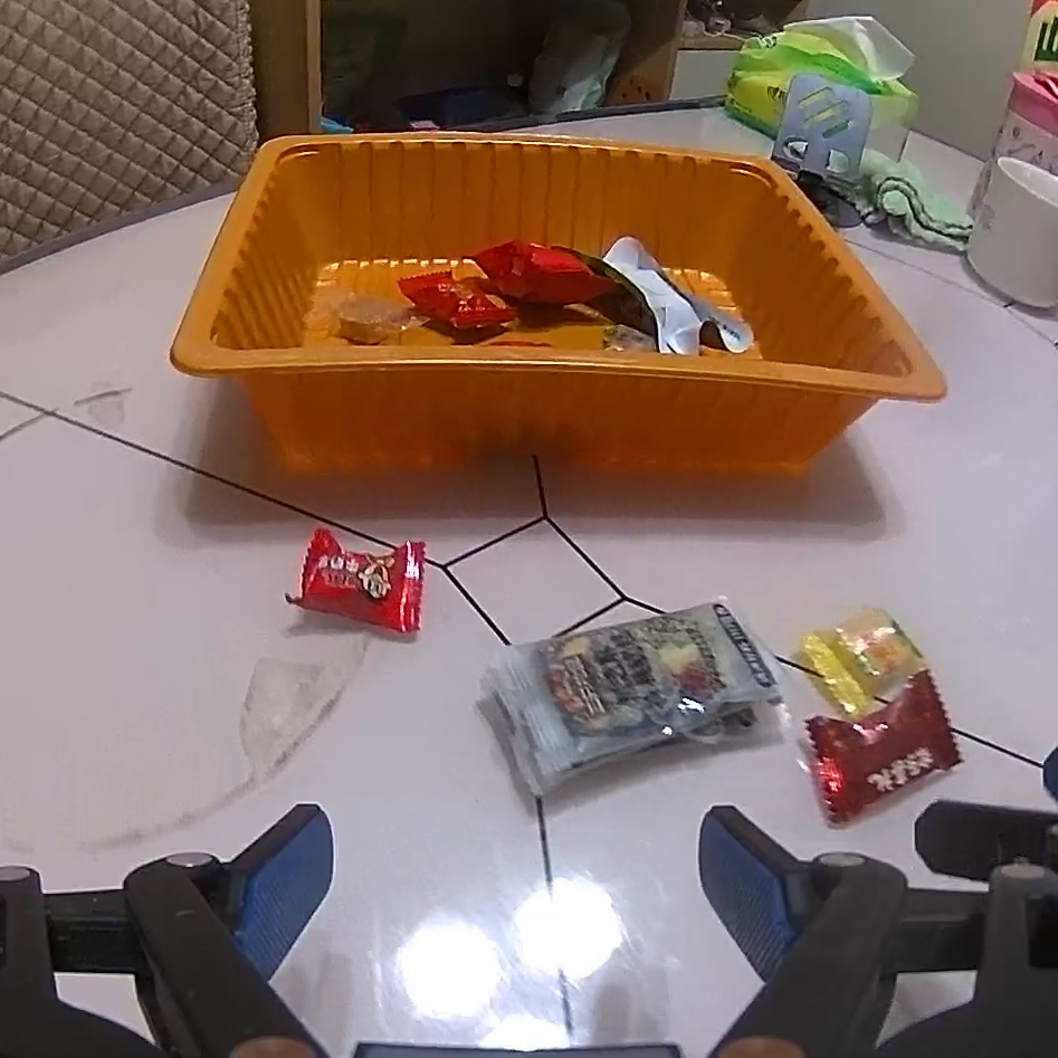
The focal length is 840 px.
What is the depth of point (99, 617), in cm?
26.3
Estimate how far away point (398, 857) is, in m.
0.23
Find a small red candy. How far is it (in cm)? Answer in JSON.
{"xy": [344, 583], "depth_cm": 25.8}
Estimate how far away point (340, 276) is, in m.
0.40
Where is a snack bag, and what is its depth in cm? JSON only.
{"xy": [580, 699], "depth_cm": 23.3}
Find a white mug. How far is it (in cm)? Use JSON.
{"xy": [1032, 220], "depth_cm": 42.5}
